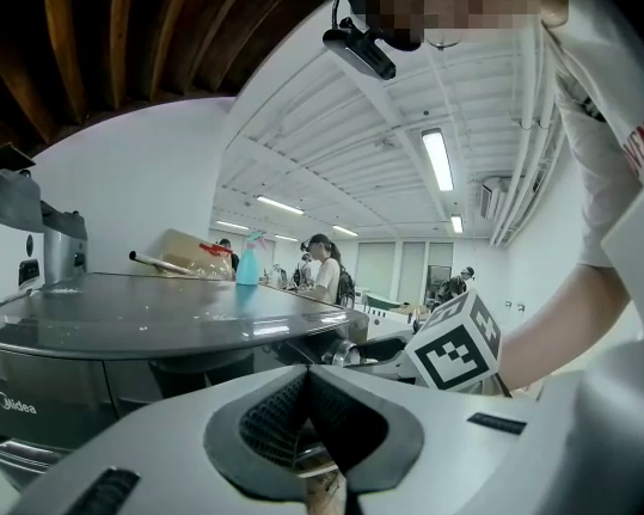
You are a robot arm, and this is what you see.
Distance of the spot at (305, 327) from camera < 89 millimetres? Write 1 for yes and 0 for no.
0

Find the real distance, not the image one, between the spot at (194, 173) and the spot at (331, 347). A rough figure will do.
roughly 1846 millimetres

At what distance from the camera does the spot at (213, 269) appear? A rough figure will do.
roughly 839 millimetres

What distance is the spot at (194, 173) from the camera at? A rough figure will do.
roughly 1356 millimetres

Depth to the spot at (455, 207), please. A rough figure will do.
roughly 3297 millimetres

What's the camera depth reading for the spot at (220, 354)? A rough figure will do.
roughly 128 millimetres

Compute the depth of the spot at (333, 348) in camera coordinates. A rough figure will do.
roughly 245 millimetres

From the spot at (333, 348), how far is the spot at (220, 354)? A rough figure will do.
roughly 166 millimetres

